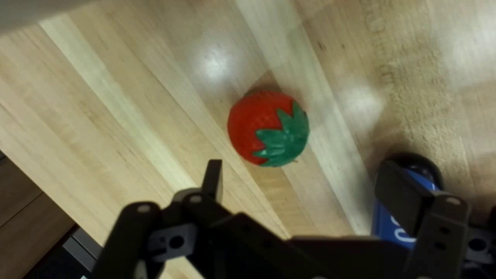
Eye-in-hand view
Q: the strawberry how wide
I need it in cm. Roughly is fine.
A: 5 centimetres.
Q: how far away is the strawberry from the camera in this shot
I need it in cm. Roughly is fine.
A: 15 centimetres.
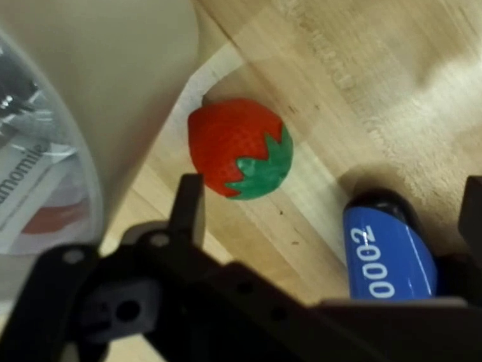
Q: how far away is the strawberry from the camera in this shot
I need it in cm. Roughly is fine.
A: 19 centimetres.
